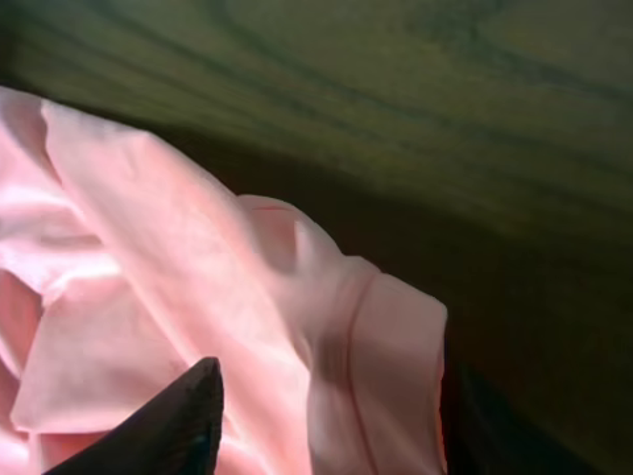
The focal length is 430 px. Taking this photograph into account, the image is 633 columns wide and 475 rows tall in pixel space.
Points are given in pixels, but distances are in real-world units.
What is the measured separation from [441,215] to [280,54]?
0.300 feet

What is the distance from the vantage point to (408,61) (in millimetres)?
148

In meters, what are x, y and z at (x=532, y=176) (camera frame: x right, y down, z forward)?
(0.065, -0.018, 0.125)

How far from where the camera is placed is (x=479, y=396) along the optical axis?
0.074m

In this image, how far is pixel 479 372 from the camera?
0.396 feet

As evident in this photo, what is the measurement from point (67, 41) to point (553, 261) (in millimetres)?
243

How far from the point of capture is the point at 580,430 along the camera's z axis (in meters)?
0.109

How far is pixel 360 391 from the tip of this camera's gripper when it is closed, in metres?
0.016

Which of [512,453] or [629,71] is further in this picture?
[629,71]

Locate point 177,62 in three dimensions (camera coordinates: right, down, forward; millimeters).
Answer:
(-61, -77, 188)

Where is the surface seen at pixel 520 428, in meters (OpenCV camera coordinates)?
(0.031, 0.029, 0.063)

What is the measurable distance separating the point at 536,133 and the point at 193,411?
0.120 m

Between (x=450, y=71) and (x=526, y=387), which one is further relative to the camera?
(x=450, y=71)

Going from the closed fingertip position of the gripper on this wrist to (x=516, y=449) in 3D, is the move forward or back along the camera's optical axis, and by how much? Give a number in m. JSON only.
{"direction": "back", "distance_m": 0.037}

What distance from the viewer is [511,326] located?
12.0 cm

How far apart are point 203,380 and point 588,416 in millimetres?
98

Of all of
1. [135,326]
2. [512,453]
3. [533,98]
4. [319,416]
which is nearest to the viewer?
[512,453]

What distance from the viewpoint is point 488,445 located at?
0.220 feet

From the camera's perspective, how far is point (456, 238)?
0.427 ft

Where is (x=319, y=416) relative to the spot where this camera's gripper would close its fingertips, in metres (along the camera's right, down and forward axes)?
(-0.002, 0.011, 0.013)

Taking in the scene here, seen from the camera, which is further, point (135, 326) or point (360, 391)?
point (135, 326)

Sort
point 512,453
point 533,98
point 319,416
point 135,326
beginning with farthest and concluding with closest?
point 135,326 > point 533,98 > point 319,416 > point 512,453

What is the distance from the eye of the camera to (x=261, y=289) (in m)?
0.126

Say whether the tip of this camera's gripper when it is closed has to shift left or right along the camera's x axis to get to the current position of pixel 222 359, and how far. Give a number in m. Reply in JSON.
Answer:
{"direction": "left", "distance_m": 0.033}

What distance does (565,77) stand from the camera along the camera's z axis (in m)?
0.127

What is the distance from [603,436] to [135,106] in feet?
0.683

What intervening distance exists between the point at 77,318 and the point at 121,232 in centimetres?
3.8
